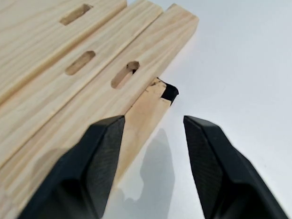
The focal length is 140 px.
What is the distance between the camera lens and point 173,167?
0.351 ft

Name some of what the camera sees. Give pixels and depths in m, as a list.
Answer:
- black end cap [170,92]: 0.128 m

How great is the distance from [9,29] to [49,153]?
0.134 metres

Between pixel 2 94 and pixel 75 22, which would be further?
pixel 75 22

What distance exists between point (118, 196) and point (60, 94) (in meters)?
0.087

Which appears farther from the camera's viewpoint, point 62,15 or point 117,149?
point 62,15

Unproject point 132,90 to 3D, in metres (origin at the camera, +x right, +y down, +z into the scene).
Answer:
(-0.011, -0.015, 0.117)

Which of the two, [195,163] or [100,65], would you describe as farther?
[100,65]

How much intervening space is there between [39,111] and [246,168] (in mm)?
129

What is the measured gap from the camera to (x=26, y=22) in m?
0.145

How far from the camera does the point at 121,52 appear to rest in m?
0.134

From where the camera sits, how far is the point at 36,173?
88 millimetres

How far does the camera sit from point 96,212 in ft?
0.203

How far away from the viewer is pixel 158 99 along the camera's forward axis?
12.4cm

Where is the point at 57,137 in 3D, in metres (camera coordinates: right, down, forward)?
(-0.060, 0.019, 0.099)

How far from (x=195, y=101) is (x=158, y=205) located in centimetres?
9.1

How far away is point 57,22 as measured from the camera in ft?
0.481

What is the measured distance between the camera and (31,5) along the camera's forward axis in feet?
0.522
